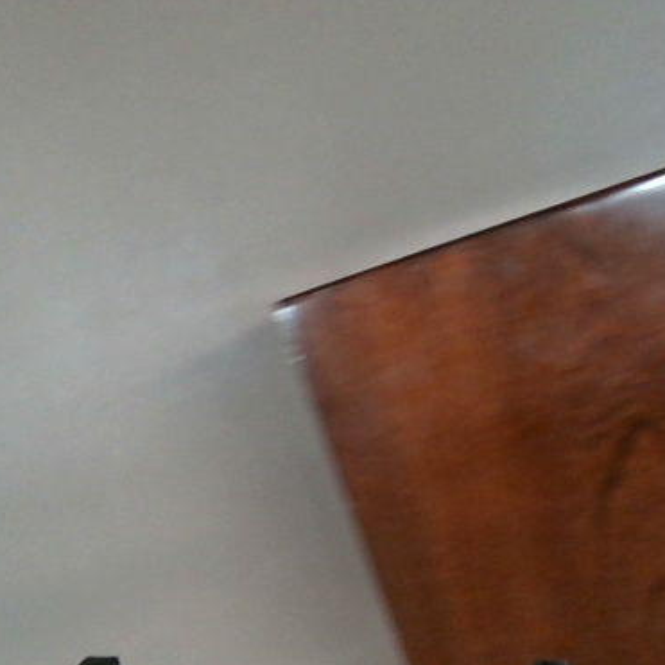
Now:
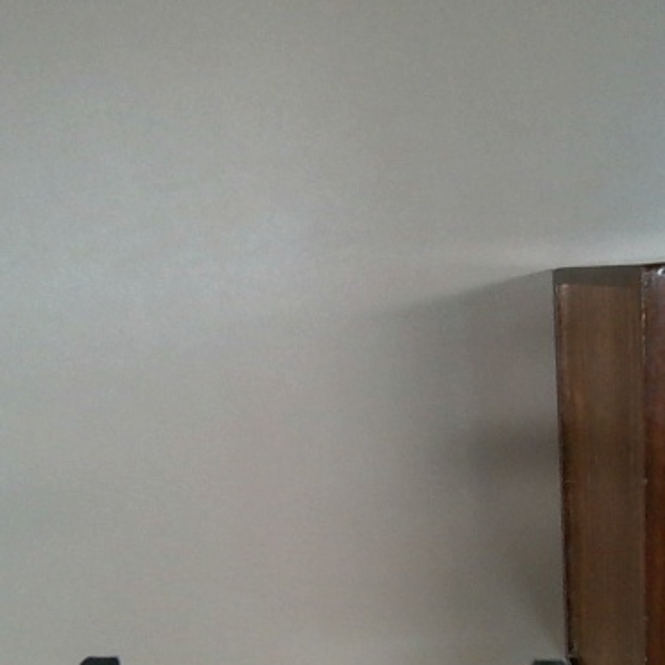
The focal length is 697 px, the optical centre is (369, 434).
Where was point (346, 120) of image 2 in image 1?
[93, 200]
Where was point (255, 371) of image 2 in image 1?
[80, 452]
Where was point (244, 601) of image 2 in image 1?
out of view
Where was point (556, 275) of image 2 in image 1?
[328, 296]
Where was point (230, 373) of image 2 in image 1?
[58, 459]
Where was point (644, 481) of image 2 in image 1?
[349, 504]
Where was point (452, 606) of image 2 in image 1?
[327, 633]
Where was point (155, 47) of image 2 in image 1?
out of view
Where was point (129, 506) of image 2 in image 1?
[4, 602]
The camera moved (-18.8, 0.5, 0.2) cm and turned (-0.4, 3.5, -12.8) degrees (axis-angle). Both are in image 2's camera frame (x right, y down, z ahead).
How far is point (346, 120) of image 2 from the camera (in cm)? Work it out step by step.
In image 1: (93, 200)
Lens distortion: small
With the camera's turn undone = (93, 200) rotated by (0.4, -3.5, 12.8) degrees = (104, 127)
Disparity in x = 104 - 346 = -242 px
Pixels from centre = 104 - 369 = -265 px
Depth = (focal length * move right - pixels from centre * move ahead) / disparity = (697 * (-18.8) - (-265) * 0.2) / (-242) = (-13103.6 - (-53)) / (-242) = -13050.6 / (-242) = 53.9 cm
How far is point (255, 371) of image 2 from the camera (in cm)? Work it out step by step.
In image 1: (80, 452)
Lens distortion: small
With the camera's turn undone = (80, 452) rotated by (0.4, -3.5, 12.8) degrees = (33, 376)
Disparity in x = 33 - 255 = -222 px
Pixels from centre = 33 - 369 = -336 px
Depth = (focal length * move right - pixels from centre * move ahead) / disparity = (697 * (-18.8) - (-336) * 0.2) / (-222) = (-13103.6 - (-67.2)) / (-222) = -13036.4 / (-222) = 58.7 cm
